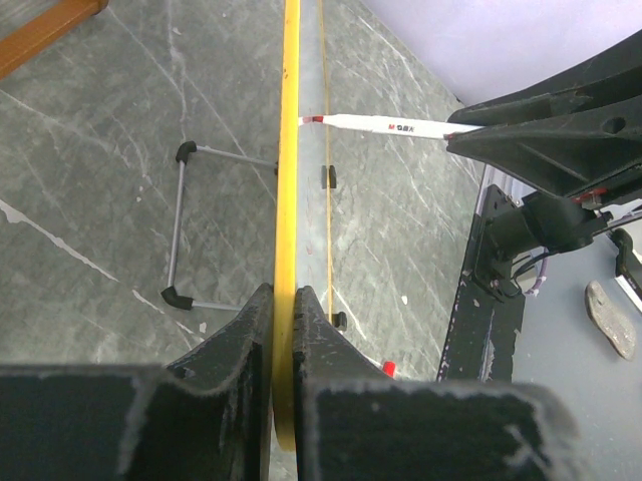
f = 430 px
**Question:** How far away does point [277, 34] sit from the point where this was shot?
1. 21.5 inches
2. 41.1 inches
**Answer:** 1

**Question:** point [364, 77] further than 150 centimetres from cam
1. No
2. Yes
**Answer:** 1

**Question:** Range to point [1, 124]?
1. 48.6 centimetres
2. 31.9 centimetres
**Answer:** 2

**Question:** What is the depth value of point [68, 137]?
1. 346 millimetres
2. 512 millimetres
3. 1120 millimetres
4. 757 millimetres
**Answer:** 1

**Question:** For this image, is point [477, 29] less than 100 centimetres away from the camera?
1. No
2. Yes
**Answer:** 2

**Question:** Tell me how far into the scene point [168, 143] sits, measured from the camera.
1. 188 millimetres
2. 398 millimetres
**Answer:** 2

